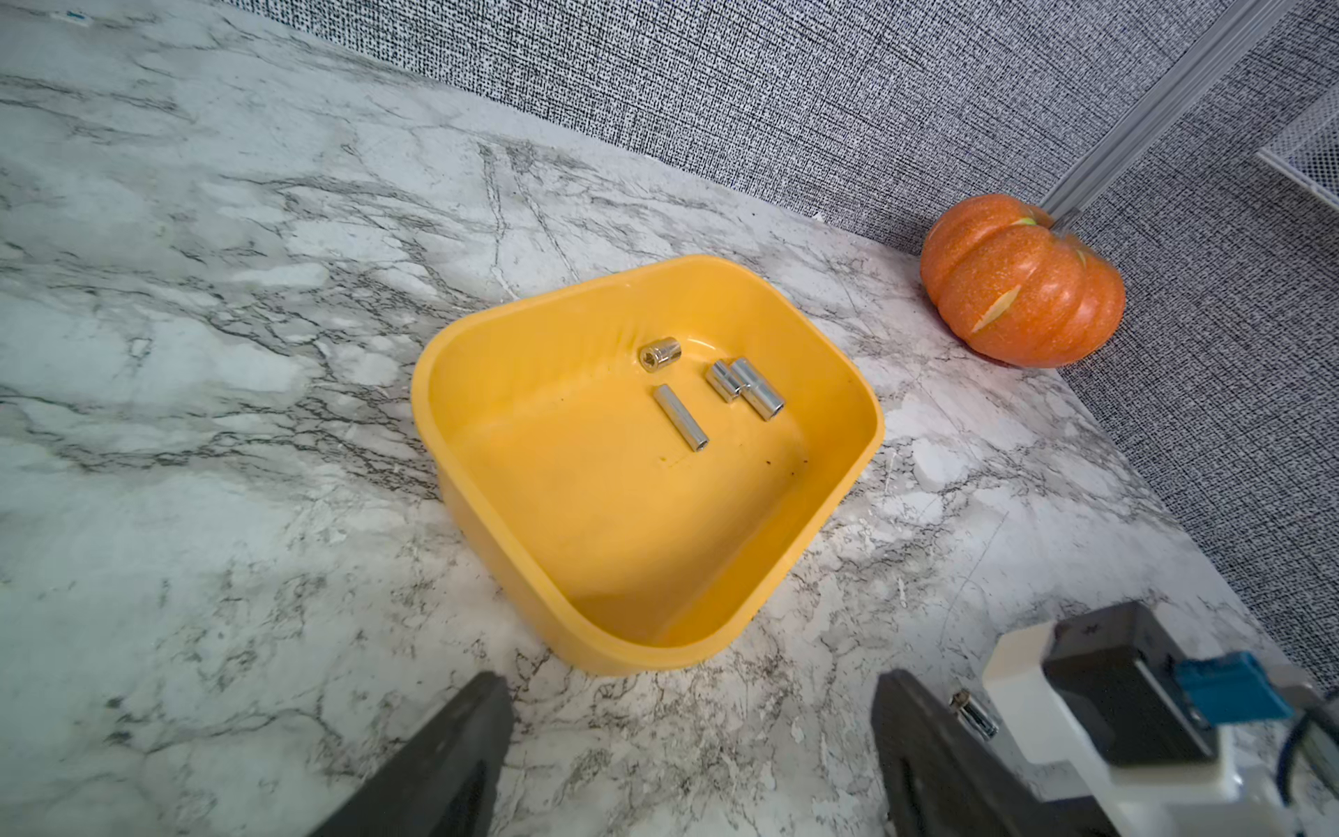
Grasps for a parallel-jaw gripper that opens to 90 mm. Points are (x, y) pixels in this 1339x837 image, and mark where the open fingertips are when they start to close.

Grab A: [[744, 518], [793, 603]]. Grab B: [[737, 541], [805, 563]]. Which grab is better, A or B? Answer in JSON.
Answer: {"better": "A", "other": "off_balance"}

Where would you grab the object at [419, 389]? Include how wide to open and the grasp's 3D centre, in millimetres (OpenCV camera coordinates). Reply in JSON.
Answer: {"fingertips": [[762, 512], [808, 564]], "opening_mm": 32, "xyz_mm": [50, 52, 230]}

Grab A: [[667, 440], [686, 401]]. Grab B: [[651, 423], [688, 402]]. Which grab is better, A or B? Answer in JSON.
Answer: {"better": "B", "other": "blocked"}

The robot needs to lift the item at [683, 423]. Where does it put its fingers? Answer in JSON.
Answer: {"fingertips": [[649, 424], [700, 416]]}

